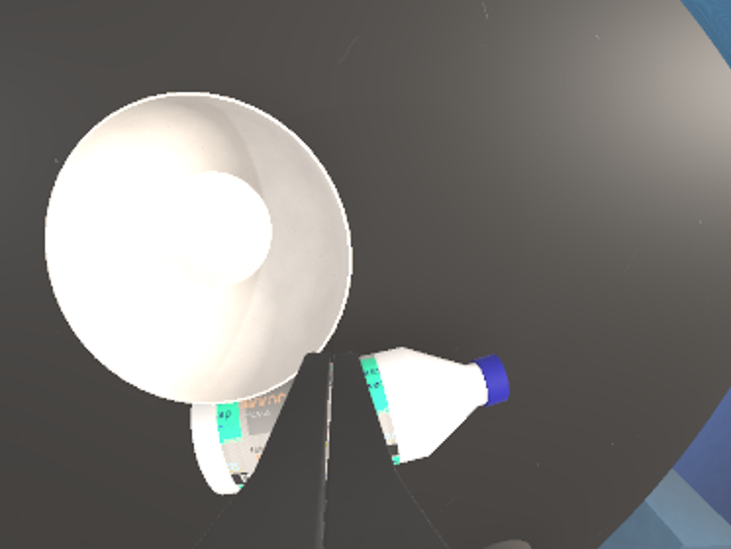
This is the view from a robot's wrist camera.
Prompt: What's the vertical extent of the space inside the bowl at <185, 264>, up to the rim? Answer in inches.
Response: 2.4

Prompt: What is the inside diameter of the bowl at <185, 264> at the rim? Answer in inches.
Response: 5.4

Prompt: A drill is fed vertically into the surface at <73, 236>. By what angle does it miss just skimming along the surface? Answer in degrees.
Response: 17

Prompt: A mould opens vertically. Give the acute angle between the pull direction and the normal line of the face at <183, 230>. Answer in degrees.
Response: 0

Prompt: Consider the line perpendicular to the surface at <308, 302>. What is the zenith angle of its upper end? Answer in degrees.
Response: 61

